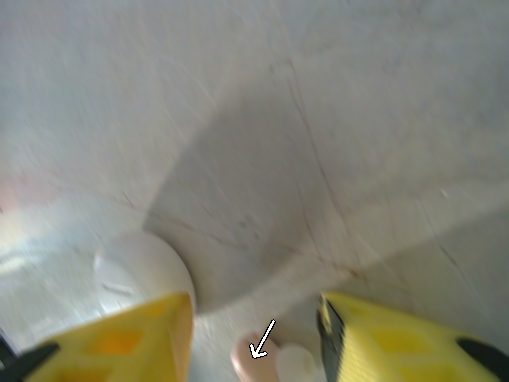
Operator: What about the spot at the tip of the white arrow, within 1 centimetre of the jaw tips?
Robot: No
